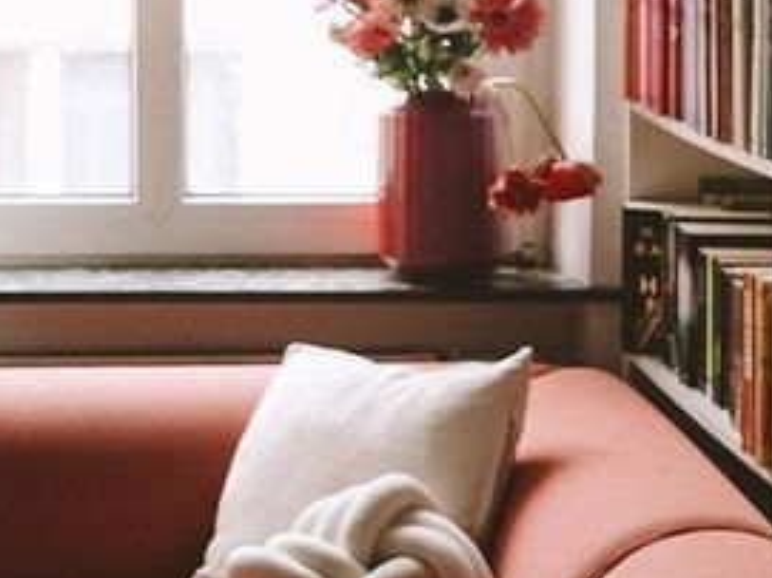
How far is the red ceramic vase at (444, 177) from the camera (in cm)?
404.3
